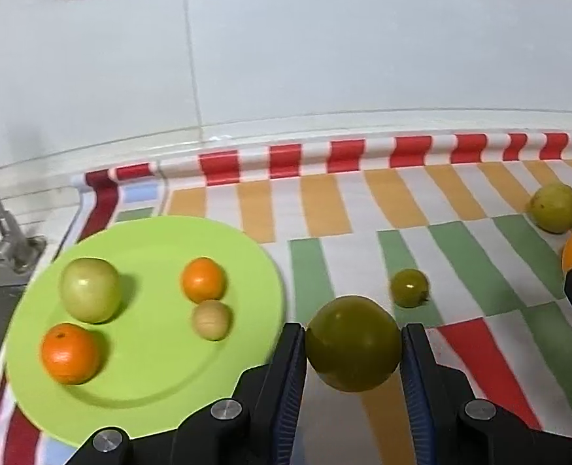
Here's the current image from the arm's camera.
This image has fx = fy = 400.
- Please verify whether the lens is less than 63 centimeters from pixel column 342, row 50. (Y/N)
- Y
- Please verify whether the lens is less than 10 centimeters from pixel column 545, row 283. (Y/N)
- N
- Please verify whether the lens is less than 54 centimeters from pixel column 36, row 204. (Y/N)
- Y
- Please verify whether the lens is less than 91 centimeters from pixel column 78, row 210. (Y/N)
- Y
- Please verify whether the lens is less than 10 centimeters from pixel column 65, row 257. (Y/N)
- N
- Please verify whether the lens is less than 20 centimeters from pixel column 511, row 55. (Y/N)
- N
